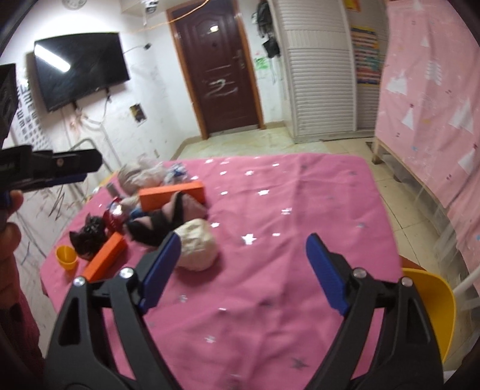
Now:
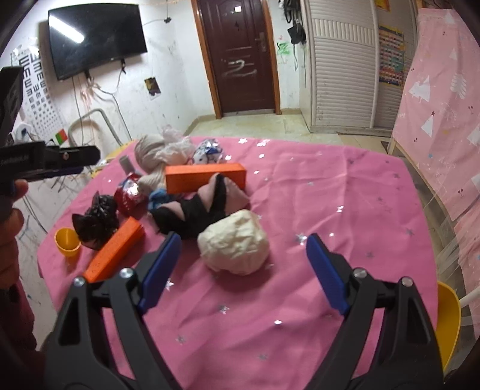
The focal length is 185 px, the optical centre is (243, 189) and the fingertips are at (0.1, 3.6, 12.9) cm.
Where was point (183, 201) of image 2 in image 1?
[151, 215]
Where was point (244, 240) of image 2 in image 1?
[192, 241]
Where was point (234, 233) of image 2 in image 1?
[185, 236]
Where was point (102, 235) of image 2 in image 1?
[93, 248]
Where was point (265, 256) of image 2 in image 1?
[215, 255]
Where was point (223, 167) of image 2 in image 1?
[186, 186]
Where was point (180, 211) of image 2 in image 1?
[149, 223]
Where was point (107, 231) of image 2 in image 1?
[98, 245]
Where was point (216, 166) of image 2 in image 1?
[181, 185]
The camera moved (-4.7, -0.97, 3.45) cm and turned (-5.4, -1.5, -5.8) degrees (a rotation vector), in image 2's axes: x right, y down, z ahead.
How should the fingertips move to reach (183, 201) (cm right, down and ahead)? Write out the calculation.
Match in image 1: (151, 215)
Lens distortion: too large to triangulate
Depth by eye ≈ 16.6 cm
Right of the camera ≈ -5.6 cm
Down from the camera ≈ 1.1 cm
Offset = (right, down, depth) - fingertips = (-5.6, 1.1, 16.6) - (0.1, 3.6, 12.9) = (-5.7, -2.5, 3.7) cm
Between the fingers? no
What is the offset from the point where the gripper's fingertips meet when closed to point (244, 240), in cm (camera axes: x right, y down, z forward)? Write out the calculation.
Match in image 1: (192, 241)
Lens distortion: small
Corrected for the turn = (192, 241) rotated by (5.4, 1.5, 5.8) degrees = (194, 217)
Disparity in x = 194 - 244 = -50 px
Pixels from centre = 194 - 243 = -49 px
Depth = (focal length · move right - pixels from centre · move ahead) / disparity = (185 · (-4.7) - (-49) · 3.45) / (-50) = (-869.5 - (-169.05)) / (-50) = -700.45 / (-50) = 14.0 cm
Right of the camera = (x - centre x) · depth / focal length = (244 - 243) · 14.0 / 185 = 0.1 cm
Down from the camera = (y - centre y) · depth / focal length = (240 - 189) · 14.0 / 185 = 3.9 cm
Offset = (right, down, depth) - fingertips = (0.1, 3.9, 14.0) - (0.1, 3.6, 12.9) = (0.0, 0.3, 1.1) cm
Between the fingers? maybe
